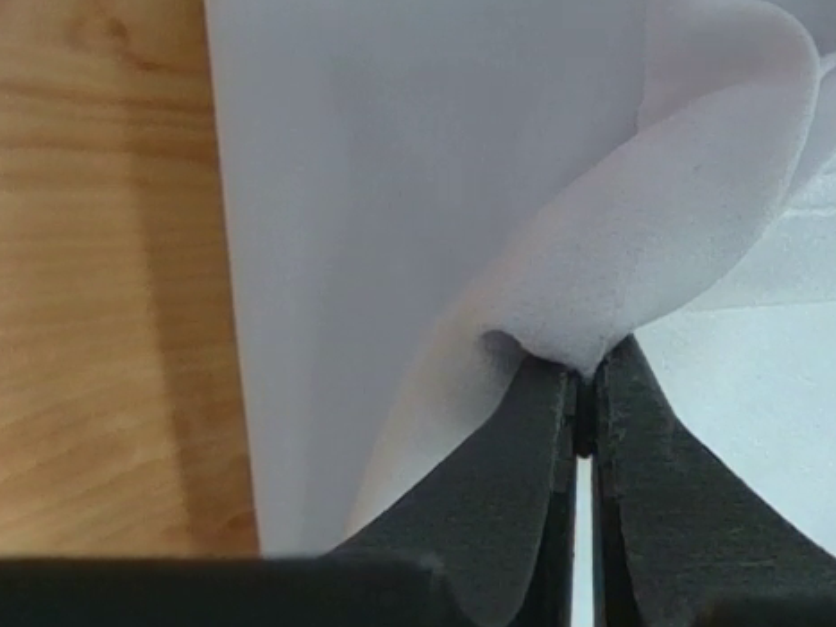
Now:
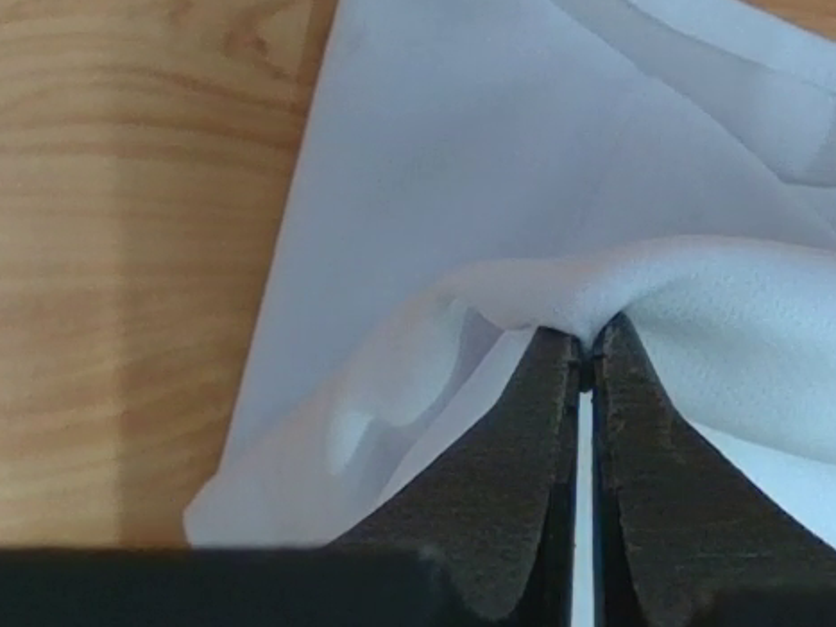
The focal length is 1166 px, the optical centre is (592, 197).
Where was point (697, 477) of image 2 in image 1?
on the gripper
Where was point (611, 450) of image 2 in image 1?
on the gripper
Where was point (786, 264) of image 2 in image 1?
hidden
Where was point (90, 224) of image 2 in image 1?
out of view
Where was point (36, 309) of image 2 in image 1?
out of view
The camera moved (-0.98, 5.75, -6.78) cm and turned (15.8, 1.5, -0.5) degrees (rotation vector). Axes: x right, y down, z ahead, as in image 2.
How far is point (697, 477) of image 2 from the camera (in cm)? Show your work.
Match in image 1: it moves with the camera, so can't triangulate
Estimated depth ≈ 9.3 cm
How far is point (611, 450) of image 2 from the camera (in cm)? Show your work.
Match in image 1: it moves with the camera, so can't triangulate
Estimated depth ≈ 9.8 cm
